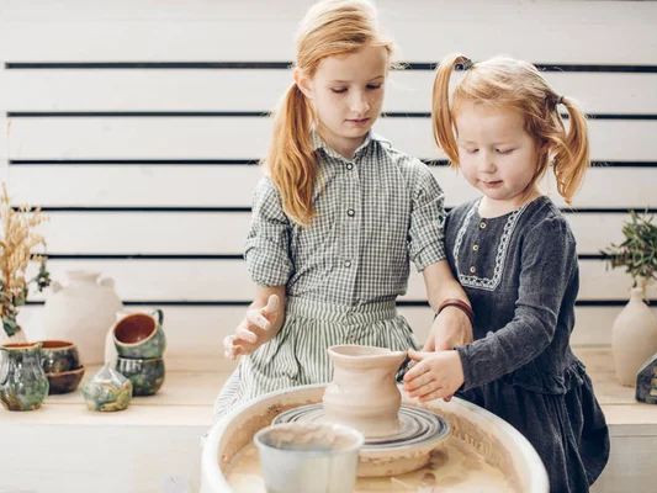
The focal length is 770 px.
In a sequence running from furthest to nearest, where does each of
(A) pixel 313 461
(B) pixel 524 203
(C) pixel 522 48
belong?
(C) pixel 522 48, (B) pixel 524 203, (A) pixel 313 461

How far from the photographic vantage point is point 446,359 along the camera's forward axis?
1599 mm

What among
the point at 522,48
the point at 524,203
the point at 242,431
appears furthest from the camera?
the point at 522,48

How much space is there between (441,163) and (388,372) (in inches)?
71.4

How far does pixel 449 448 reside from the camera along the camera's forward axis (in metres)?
1.61

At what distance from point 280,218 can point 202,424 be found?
67 centimetres

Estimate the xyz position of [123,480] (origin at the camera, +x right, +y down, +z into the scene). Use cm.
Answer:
(-63, 71, 233)

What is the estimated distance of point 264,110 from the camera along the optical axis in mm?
3140

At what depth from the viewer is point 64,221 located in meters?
3.19

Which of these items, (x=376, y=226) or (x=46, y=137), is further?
(x=46, y=137)

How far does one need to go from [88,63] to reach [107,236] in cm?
71

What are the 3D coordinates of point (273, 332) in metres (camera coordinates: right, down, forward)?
(-0.16, 0.24, 2.14)

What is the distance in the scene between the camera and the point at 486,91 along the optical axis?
1.81 m

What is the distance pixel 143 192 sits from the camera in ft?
10.4

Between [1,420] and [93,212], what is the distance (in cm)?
111

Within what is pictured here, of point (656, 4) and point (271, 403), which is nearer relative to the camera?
point (271, 403)

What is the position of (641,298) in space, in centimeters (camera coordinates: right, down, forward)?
(112, 19, 275)

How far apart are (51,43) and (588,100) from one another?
7.24ft

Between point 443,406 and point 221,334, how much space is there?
167 cm

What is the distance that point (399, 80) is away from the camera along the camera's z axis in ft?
10.3

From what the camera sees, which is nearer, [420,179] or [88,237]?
[420,179]

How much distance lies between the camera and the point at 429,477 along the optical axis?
4.73 ft

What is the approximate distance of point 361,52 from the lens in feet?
6.51
